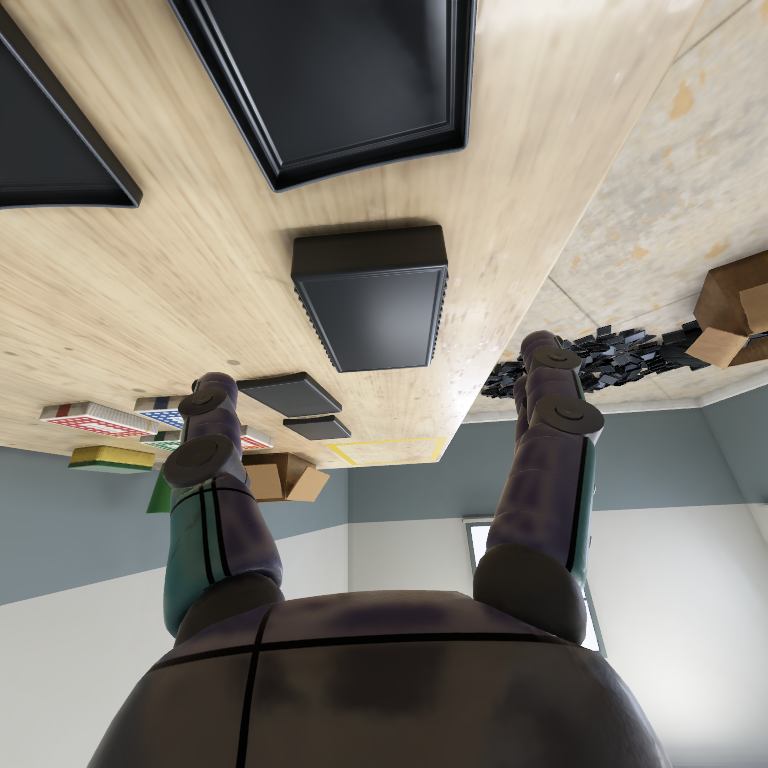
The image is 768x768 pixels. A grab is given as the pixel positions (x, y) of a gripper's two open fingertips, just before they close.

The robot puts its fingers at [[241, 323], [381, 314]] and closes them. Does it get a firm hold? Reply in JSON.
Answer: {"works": false, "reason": "finger_hits_object"}

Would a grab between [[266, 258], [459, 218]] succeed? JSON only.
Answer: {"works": false, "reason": "off_balance"}

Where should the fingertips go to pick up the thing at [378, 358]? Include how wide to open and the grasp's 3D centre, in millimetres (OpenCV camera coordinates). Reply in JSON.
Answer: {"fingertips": [[301, 313], [452, 301]], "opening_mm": 90, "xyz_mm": [-5, -46, 178]}

